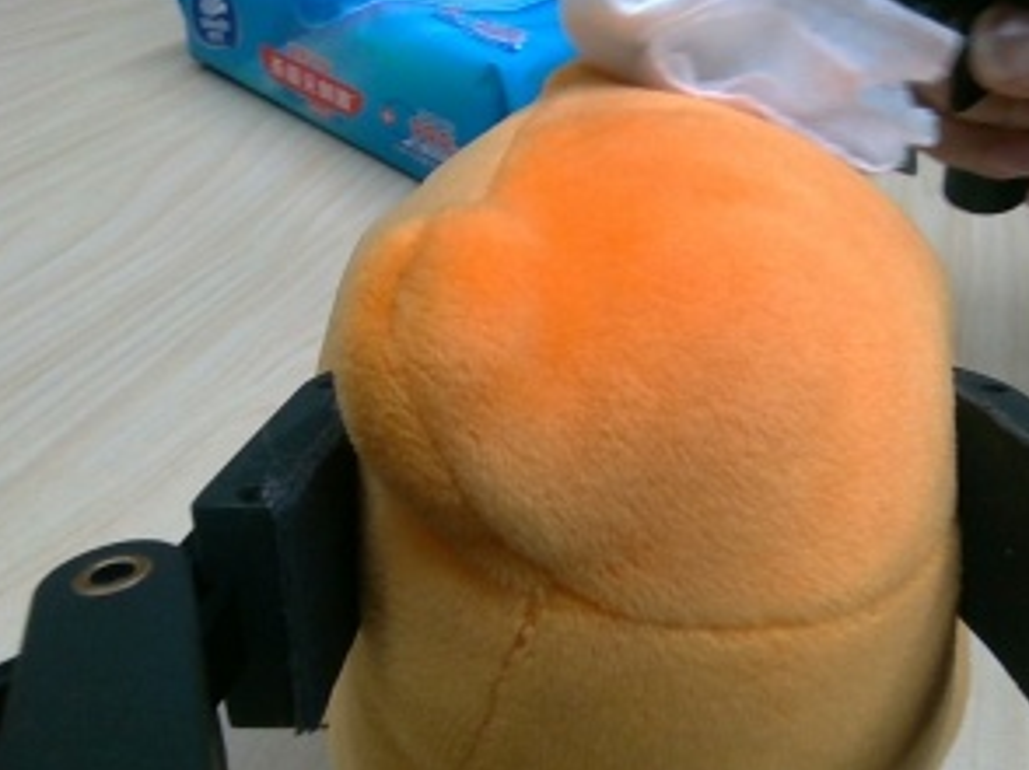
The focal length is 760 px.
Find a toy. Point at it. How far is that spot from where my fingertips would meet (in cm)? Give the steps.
Where the fingertips would meet: pixel (645, 408), depth ≈ 11.4 cm
Toy: pixel (663, 446), depth ≈ 6.4 cm
Forward = object depth − fingertip depth = 6.4 − 11.4 = -5.0 cm
Right of the fingertips ≈ -0.3 cm
Down from the fingertips ≈ 0.0 cm
Straight-line distance = √(forward² + right² + down²) = √((-5.0)² + (-0.3)² + 0.0²) = 5.0 cm
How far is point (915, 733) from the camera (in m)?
0.077
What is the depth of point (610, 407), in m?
0.064
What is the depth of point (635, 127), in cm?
8.0
